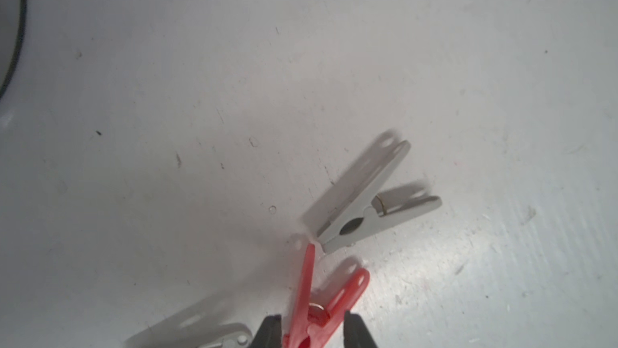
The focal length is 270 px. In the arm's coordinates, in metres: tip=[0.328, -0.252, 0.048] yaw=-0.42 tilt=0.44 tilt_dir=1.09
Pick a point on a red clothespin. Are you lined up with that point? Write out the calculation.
Red clothespin: at (315, 322)
Going straight down, the gripper lands at: (290, 272)
Gap right in the image ≈ 0.011 m
Gap up in the image ≈ -0.020 m
Image right, in the arm's axes = (cos(yaw), sin(yaw)) = (cos(-0.42), sin(-0.42)) = (0.913, -0.408)
Image up, in the arm's axes = (-sin(yaw), cos(yaw)) = (0.408, 0.913)
Move = gap right * image right + gap up * image up = 0.011 * (0.913, -0.408) + (-0.020) * (0.408, 0.913) = (0.002, -0.023) m
Goal = tip + move = (0.328, -0.252) + (0.002, -0.023) = (0.330, -0.275) m
Distance to move = sqrt(0.002^2 + (-0.023)^2) = 0.023 m
Lined up (within 0.02 m)? 0.023 >= 0.02, so no
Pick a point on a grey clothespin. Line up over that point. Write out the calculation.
Grey clothespin: at (369, 211)
Going straight down, the gripper lands at: (290, 272)
Gap right in the image ≈ 0.038 m
Gap up in the image ≈ 0.028 m
Image right, in the arm's axes = (cos(yaw), sin(yaw)) = (cos(-0.42), sin(-0.42)) = (0.913, -0.408)
Image up, in the arm's axes = (-sin(yaw), cos(yaw)) = (0.408, 0.913)
Move = gap right * image right + gap up * image up = 0.038 * (0.913, -0.408) + 0.028 * (0.408, 0.913) = (0.046, 0.010) m
Goal = tip + move = (0.328, -0.252) + (0.046, 0.010) = (0.374, -0.242) m
Distance to move = sqrt(0.046^2 + 0.010^2) = 0.047 m
Lined up already (within 0.02 m)? 0.047 >= 0.02, so no
